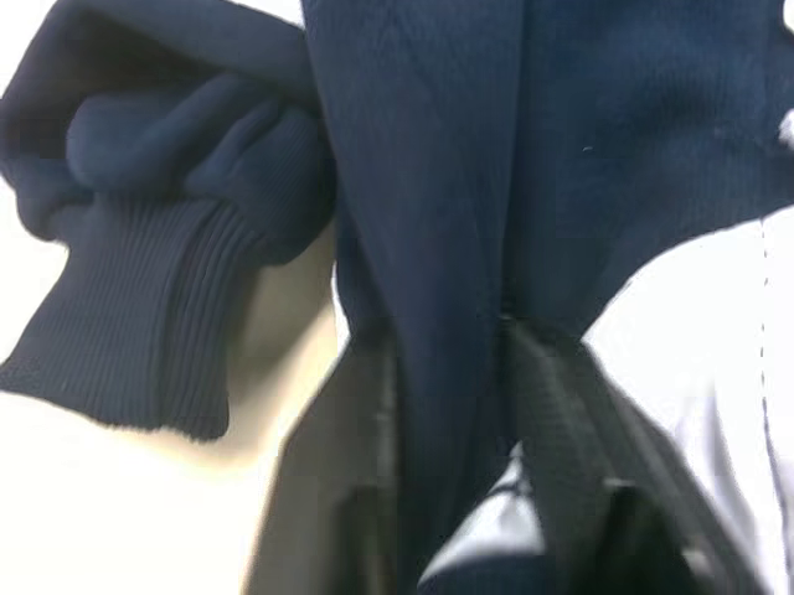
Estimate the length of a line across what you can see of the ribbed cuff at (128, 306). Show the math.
Actual span ~ 5.0 cm
Opposite edges: (109, 422), (145, 206)
Span in the image = sqrt((145 - 109)**2 + (422 - 206)**2) = 219 px
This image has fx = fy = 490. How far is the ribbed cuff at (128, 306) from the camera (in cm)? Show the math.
Depth = focal length * actual span / span in the image = 490 * 5.0 / 219 = 11.2 cm
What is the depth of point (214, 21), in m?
0.103
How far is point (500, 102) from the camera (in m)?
0.081
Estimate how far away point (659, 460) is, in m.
0.060
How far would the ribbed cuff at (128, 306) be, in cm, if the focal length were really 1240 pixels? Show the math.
Depth = focal length * actual span / span in the image = 1240 * 5.0 / 219 = 28.3 cm
